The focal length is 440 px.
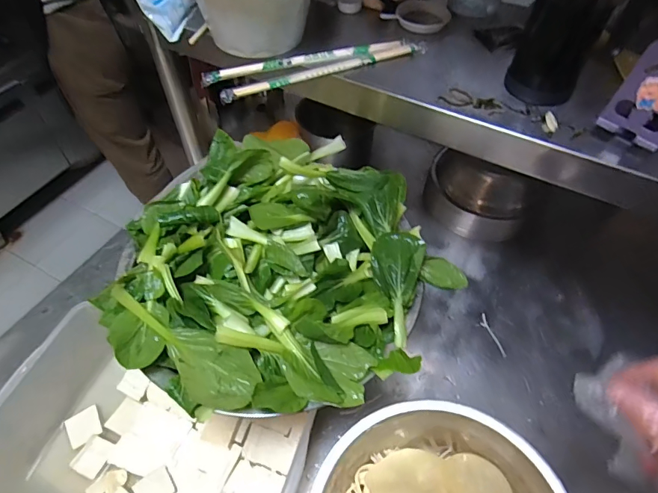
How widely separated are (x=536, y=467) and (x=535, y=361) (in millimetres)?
292

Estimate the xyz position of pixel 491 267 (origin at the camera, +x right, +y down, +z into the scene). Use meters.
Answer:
(0.257, 0.033, 0.691)

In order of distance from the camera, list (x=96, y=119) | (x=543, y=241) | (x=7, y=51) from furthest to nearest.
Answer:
(x=7, y=51), (x=96, y=119), (x=543, y=241)

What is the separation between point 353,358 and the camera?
1.209 ft

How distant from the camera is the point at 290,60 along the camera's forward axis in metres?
0.503

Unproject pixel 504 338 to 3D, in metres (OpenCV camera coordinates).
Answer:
(0.248, 0.131, 0.618)

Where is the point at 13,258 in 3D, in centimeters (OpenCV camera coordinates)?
(-116.9, 4.3, 162.0)

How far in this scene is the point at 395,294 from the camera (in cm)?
40.9

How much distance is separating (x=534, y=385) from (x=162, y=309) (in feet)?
1.558

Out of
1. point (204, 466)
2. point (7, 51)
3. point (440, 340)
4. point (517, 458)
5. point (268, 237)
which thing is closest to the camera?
point (517, 458)

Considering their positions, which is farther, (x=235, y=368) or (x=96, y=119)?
(x=96, y=119)

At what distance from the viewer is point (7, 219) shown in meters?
1.628

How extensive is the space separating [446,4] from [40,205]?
1735 mm

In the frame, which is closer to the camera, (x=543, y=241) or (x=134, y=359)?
(x=134, y=359)

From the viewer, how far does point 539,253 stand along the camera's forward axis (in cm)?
81.4

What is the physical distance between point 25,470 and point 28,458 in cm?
1.4

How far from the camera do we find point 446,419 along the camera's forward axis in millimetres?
371

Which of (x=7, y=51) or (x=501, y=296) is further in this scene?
(x=7, y=51)

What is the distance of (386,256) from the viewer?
429 mm

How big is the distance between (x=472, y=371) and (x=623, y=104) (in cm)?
36.0

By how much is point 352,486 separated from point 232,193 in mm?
306

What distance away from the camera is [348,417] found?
1.806 feet

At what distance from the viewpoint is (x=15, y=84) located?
1.399 meters
